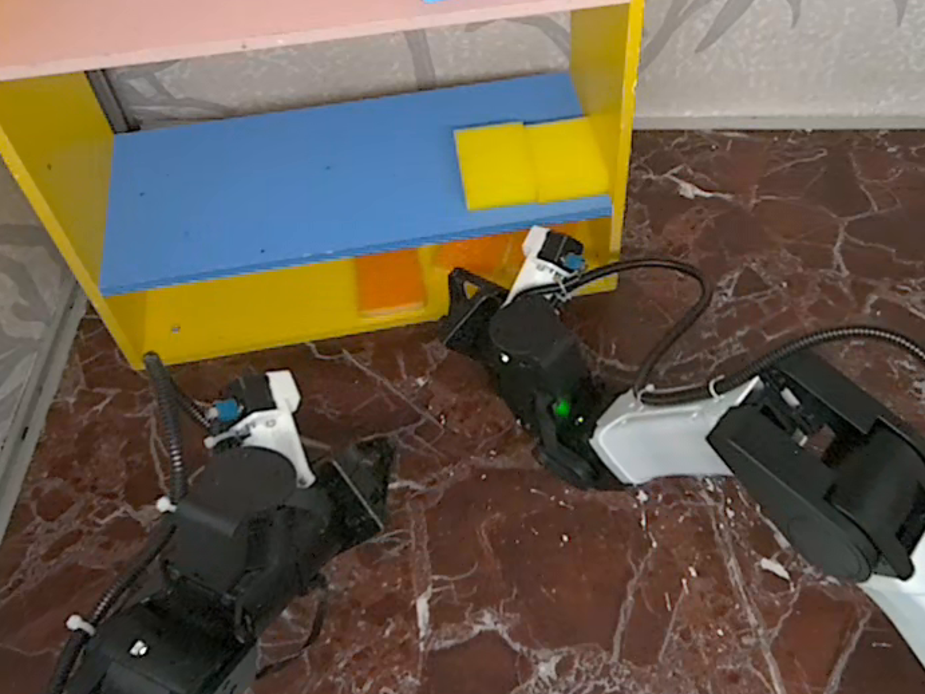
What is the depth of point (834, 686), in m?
0.825
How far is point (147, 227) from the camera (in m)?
0.967
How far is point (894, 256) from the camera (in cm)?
111.7
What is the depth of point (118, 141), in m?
1.032
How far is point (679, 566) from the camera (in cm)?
88.8
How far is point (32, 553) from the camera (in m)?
0.898
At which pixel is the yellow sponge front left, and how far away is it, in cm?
(499, 170), 96.7 cm
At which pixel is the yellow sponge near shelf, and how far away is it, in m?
(570, 162), 0.974 m
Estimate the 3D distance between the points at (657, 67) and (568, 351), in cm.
52.8
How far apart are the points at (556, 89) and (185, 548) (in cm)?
66.3
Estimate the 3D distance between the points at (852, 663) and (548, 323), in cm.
39.0
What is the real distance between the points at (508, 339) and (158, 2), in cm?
37.6
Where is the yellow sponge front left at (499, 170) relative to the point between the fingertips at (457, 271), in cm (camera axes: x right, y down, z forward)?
4.4, -10.0, -2.7
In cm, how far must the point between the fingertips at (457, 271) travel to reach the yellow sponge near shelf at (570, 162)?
15.9
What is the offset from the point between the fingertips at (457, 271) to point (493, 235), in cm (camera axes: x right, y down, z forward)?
3.8, -3.7, -2.7
